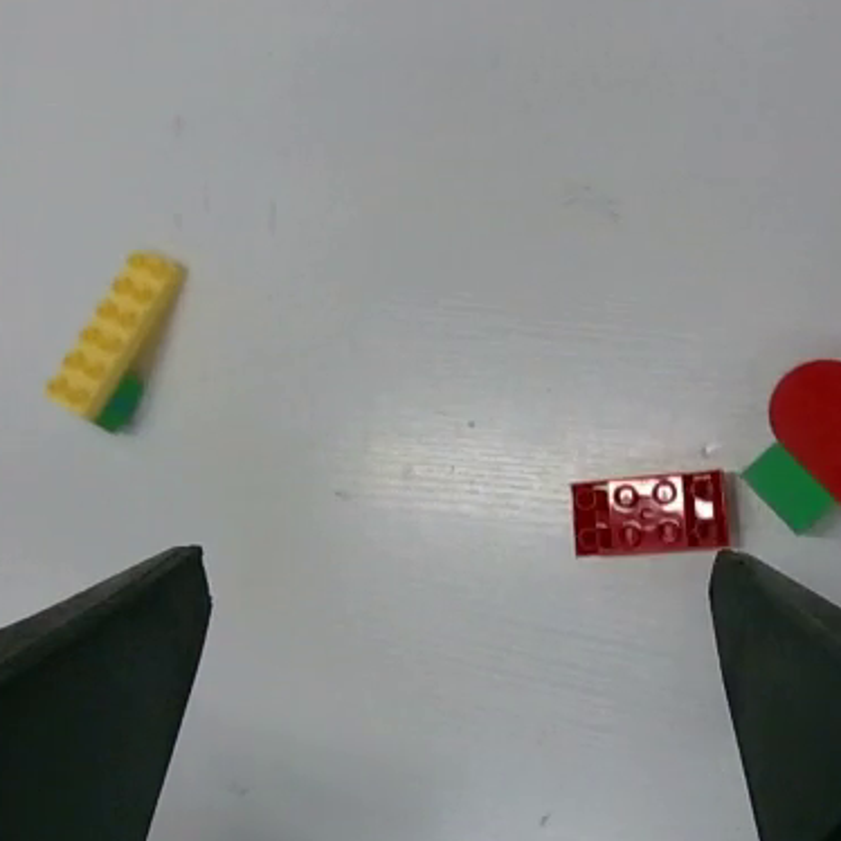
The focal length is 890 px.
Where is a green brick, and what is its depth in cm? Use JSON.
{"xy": [776, 477], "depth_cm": 32.9}
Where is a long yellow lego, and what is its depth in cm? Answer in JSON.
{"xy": [133, 309], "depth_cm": 46.6}
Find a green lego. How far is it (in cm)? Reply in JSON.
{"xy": [113, 419], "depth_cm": 47.5}
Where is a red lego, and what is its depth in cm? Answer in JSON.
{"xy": [666, 511], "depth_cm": 35.5}
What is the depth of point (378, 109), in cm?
44.1
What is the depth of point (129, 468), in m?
0.486
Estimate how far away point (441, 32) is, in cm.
43.0
